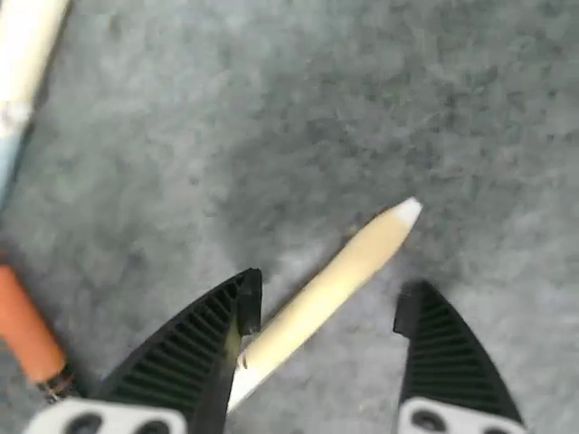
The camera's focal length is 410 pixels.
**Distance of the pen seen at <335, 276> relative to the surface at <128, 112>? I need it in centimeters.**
7.5

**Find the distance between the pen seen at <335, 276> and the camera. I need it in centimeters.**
11.6

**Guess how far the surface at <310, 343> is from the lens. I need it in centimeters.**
13.3

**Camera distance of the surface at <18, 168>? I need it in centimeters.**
12.4

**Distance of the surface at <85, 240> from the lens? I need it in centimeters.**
12.9

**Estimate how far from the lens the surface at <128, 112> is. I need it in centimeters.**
11.6

